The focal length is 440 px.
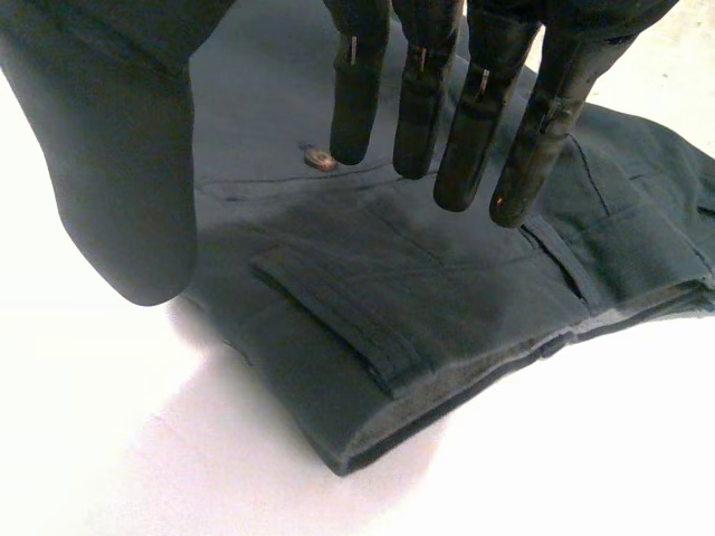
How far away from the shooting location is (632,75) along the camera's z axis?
59.3cm

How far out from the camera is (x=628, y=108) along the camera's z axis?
2.003 feet

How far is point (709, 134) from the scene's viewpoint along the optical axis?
1.887ft

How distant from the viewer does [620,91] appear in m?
0.606

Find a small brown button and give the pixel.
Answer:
(321,160)
